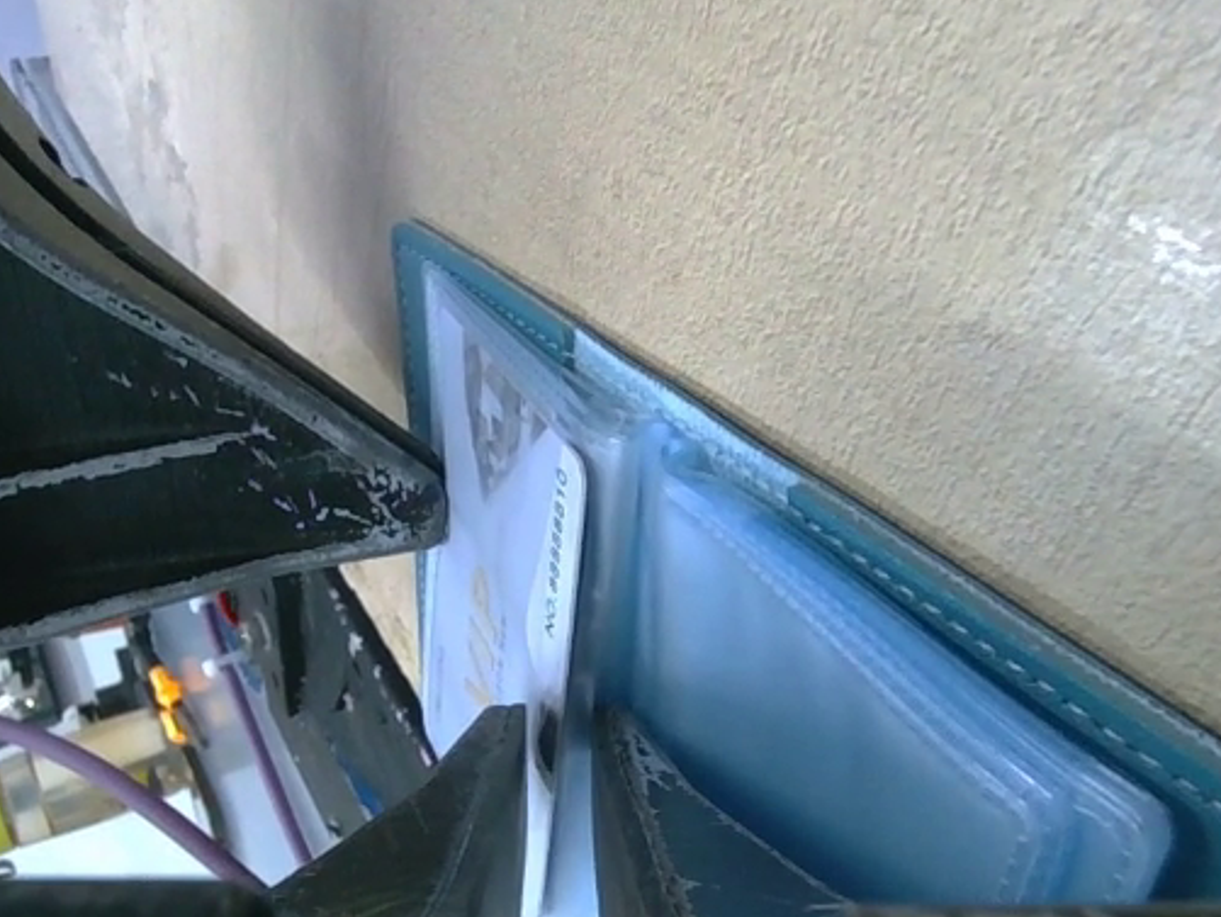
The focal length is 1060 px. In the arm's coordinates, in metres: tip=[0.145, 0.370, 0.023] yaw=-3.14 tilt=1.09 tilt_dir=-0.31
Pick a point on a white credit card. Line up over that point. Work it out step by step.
White credit card: pixel (507, 560)
Going straight down, the gripper lands at: (619, 713)
Gap right in the image: about -0.021 m
Gap up in the image: about 0.016 m
Image right, in the arm's axes = (cos(yaw), sin(yaw)) = (cos(-3.14), sin(-3.14)) = (-1.000, -0.002)
Image up, in the arm's axes = (-sin(yaw), cos(yaw)) = (0.002, -1.000)
Move = gap right * image right + gap up * image up = -0.021 * (-1.000, -0.002) + 0.016 * (0.002, -1.000) = (0.021, -0.016) m
Goal = tip + move = (0.145, 0.370) + (0.021, -0.016) = (0.166, 0.354) m
Length of the move = sqrt(0.021^2 + (-0.016)^2) = 0.026 m
Lined up before moving (within 0.02 m)? 0.026 >= 0.02, so no
